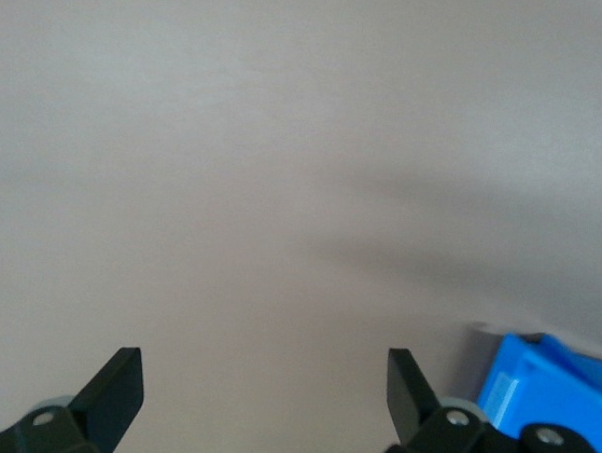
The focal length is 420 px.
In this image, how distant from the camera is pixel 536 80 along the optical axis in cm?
51.6

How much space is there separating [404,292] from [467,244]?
109 mm

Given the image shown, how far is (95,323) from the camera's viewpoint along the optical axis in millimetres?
629

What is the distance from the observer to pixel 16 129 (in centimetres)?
56.5

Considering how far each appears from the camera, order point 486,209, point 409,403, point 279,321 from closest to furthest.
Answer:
point 409,403 < point 486,209 < point 279,321

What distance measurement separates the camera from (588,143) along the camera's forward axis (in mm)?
532

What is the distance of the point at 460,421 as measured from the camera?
0.343ft

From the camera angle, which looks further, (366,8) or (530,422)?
(530,422)

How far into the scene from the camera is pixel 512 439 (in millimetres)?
107

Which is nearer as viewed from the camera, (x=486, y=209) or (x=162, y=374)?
(x=486, y=209)

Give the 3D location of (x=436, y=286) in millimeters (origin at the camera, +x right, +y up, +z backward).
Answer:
(189, -83, -587)

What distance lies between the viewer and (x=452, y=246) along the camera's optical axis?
57.3 cm

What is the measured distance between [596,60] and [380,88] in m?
0.260

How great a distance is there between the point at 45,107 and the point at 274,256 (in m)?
0.374

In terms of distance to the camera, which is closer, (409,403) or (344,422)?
(409,403)

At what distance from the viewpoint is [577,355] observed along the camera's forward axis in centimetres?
56.9

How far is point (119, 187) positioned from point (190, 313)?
8.20 inches

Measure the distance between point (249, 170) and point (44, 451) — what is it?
485mm

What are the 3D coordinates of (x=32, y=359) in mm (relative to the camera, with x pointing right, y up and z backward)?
(-425, -211, -650)

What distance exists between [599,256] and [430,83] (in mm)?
326

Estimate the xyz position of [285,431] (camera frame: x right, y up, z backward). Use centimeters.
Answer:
(-2.4, -32.0, -65.5)

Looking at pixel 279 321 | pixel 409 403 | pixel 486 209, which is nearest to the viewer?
pixel 409 403

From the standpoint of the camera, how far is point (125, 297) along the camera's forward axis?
0.616 metres
